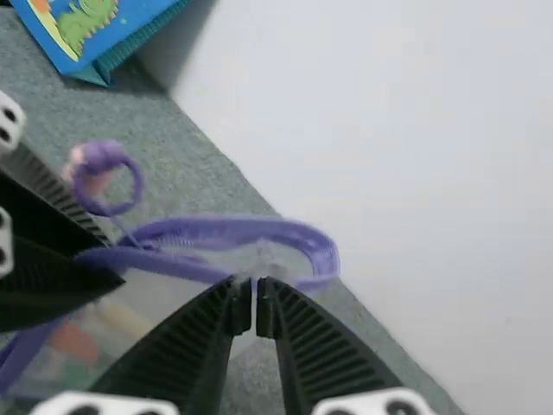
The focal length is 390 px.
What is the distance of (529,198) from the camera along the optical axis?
41.1cm

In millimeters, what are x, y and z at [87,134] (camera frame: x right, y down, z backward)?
(-234, -88, -464)

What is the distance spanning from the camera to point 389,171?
18.94 inches

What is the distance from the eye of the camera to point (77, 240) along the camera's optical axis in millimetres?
143

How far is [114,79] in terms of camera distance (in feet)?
1.858

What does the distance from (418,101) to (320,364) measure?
0.416m

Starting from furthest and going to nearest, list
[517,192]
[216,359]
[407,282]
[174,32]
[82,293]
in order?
[174,32]
[407,282]
[517,192]
[82,293]
[216,359]

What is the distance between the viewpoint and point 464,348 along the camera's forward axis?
48.5cm

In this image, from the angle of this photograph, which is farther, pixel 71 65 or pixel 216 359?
pixel 71 65

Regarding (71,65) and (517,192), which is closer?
(517,192)

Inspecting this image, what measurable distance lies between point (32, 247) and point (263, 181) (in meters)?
0.462

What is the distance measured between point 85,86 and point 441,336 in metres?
0.567

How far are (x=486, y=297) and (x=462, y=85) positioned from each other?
24.4 cm

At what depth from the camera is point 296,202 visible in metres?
0.565

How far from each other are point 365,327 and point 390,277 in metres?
0.073

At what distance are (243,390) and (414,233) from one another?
271mm

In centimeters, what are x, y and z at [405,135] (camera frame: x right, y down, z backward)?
(14.3, -8.6, -46.1)

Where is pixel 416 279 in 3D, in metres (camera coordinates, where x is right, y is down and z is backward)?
(0.167, 0.091, -0.496)

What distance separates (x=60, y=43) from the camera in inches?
20.30

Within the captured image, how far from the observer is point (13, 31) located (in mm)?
518

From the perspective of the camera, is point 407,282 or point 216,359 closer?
point 216,359

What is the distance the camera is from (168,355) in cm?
8.8

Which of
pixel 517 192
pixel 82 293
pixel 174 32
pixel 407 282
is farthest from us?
pixel 174 32
